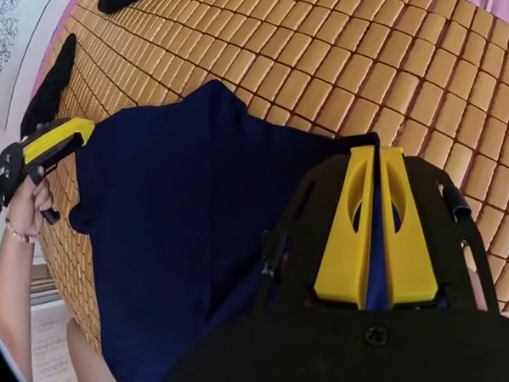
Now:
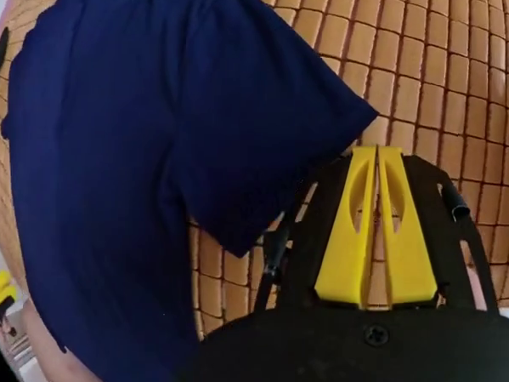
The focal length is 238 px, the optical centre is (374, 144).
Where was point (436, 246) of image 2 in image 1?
on the gripper
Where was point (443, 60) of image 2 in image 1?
out of view
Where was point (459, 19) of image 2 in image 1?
out of view
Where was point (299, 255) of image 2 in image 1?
on the gripper
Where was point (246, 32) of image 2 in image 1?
hidden
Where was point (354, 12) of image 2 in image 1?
out of view
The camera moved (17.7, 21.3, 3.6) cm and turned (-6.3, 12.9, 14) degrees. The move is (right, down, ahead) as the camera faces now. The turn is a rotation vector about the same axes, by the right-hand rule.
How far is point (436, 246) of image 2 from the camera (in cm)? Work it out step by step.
Match in image 1: it moves with the camera, so can't triangulate
Depth by eye ~ 6.8 cm
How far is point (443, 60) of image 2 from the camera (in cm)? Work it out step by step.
Match in image 1: out of view, so can't triangulate
Depth by eye ~ 20.5 cm
